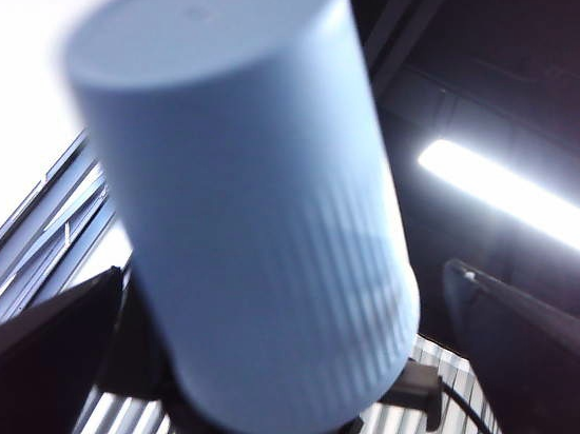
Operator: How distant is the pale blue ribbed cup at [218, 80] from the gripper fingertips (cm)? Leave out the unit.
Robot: 6.8
